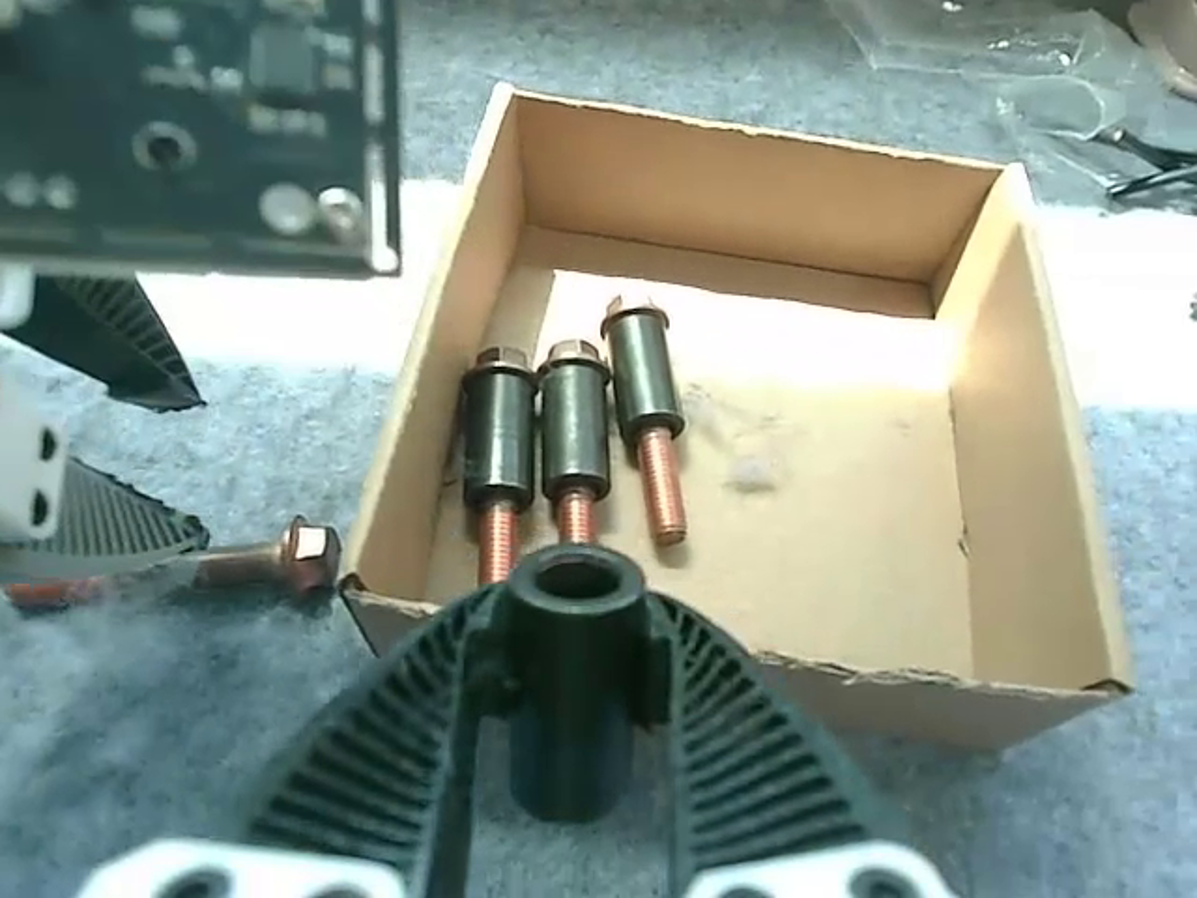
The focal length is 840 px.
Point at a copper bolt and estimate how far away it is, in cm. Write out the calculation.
Location: (655, 448)
Edges: (652, 429), (672, 546)
Apparent size = √((672 − 652)² + (546 − 429)²) = 119 px
True size ≈ 3.1 cm
Depth = focal length × true size / apparent size = 840 × 3.1 / 119 = 21.9 cm
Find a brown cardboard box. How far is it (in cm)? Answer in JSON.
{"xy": [908, 562], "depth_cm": 22.5}
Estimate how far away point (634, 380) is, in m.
0.23
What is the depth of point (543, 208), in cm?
27.1
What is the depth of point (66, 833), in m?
0.17
